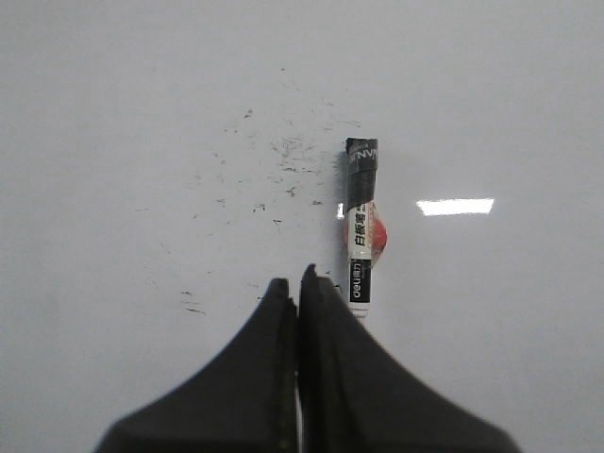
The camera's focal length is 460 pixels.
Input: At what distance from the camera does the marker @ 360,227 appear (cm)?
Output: 30.2 cm
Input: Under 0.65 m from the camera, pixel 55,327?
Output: Yep
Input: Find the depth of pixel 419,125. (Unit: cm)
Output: 33.3 cm
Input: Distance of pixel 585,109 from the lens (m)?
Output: 0.332 m
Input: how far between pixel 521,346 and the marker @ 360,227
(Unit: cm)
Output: 13.9 cm
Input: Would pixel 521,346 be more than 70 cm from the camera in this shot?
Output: Nope
